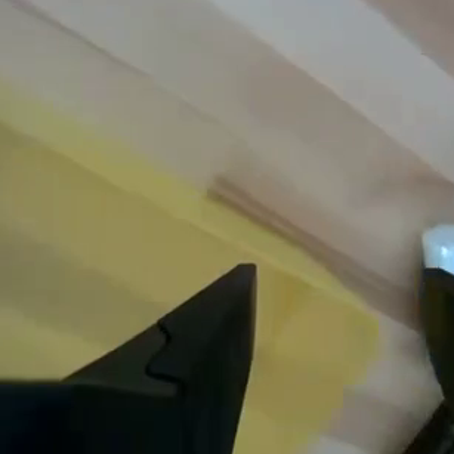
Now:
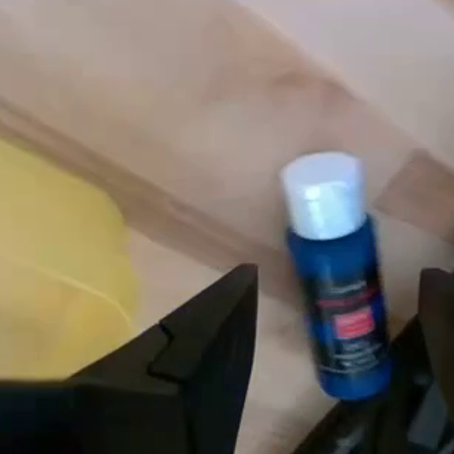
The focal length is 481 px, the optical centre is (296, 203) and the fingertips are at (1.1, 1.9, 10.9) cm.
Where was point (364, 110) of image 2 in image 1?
out of view
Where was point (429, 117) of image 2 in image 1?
out of view
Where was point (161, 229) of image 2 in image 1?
[343, 278]
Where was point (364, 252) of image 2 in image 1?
out of view
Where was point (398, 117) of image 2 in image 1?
out of view
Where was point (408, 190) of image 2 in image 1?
out of view
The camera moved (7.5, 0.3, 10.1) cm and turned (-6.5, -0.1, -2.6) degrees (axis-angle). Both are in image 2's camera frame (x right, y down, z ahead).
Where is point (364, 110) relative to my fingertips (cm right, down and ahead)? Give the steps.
In image 1: out of view, so can't triangulate
Estimated depth ≈ 17.8 cm
Right of the camera = (x - centre x) * depth / focal length = (364 - 296) * 17.8 / 481 = 2.5 cm
Down from the camera = (y - centre y) * depth / focal length = (110 - 203) * 17.8 / 481 = -3.4 cm
Offset = (right, down, depth) - fingertips = (2.5, -3.4, 17.8) - (1.1, 1.9, 10.9) = (1.4, -5.3, 6.9) cm
Would closing now pinch that exact spot? no
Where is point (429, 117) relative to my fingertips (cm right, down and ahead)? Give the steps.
In image 1: out of view, so can't triangulate
Estimated depth ≈ 18.5 cm
Right of the camera = (x - centre x) * depth / focal length = (429 - 296) * 18.5 / 481 = 5.1 cm
Down from the camera = (y - centre y) * depth / focal length = (117 - 203) * 18.5 / 481 = -3.3 cm
Offset = (right, down, depth) - fingertips = (5.1, -3.3, 18.5) - (1.1, 1.9, 10.9) = (4.0, -5.2, 7.6) cm
Would closing now pinch that exact spot? no
